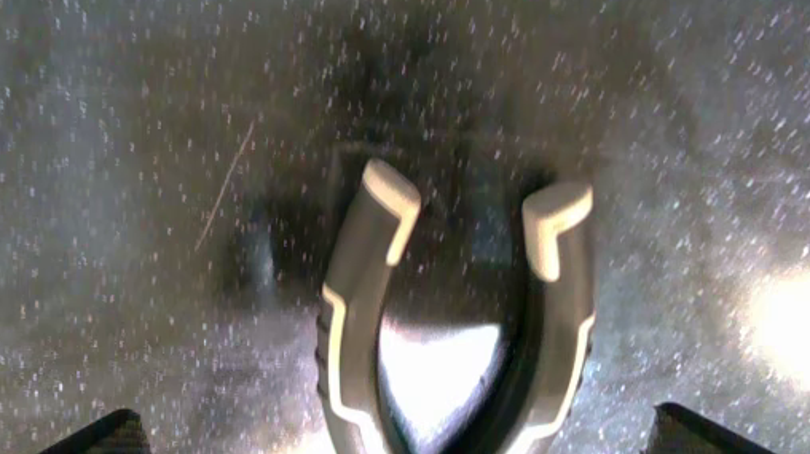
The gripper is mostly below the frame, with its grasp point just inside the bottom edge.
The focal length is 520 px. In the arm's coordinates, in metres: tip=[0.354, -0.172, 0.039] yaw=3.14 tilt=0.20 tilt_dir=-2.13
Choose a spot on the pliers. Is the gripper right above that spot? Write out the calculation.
Pliers: pixel (359, 335)
Going straight down, the gripper lands at: (383, 403)
Gap right in the image ~ -0.005 m
Gap up in the image ~ 0.017 m
Image right, in the arm's axes = (cos(yaw), sin(yaw)) = (cos(3.14), sin(3.14)) = (-1.000, 0.002)
Image up, in the arm's axes = (-sin(yaw), cos(yaw)) = (-0.002, -1.000)
Move = gap right * image right + gap up * image up = -0.005 * (-1.000, 0.002) + 0.017 * (-0.002, -1.000) = (0.005, -0.017) m
Goal = tip + move = (0.354, -0.172) + (0.005, -0.017) = (0.359, -0.189) m
Distance to move = sqrt(0.005**2 + (-0.017)**2) = 0.018 m
Lined up (within 0.02 m)? 0.018 < 0.02, so yes
